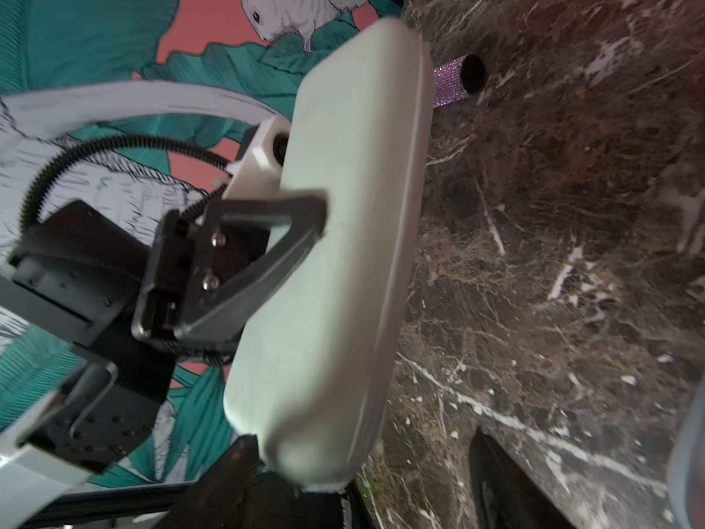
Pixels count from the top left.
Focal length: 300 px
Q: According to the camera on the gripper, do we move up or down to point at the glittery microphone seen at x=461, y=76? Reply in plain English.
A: Going by the hand-eye camera, the hand must shift toward the glittery microphone seen at x=461, y=76 up.
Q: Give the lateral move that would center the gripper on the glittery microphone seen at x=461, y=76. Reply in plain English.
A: The side offset from the fingertips to the glittery microphone seen at x=461, y=76 works out to 9.3 centimetres right.
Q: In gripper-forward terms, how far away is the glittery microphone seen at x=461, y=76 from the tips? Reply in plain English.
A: Looking down the gripper's axis, the fingertips are behind the glittery microphone seen at x=461, y=76 by 28.9 centimetres.
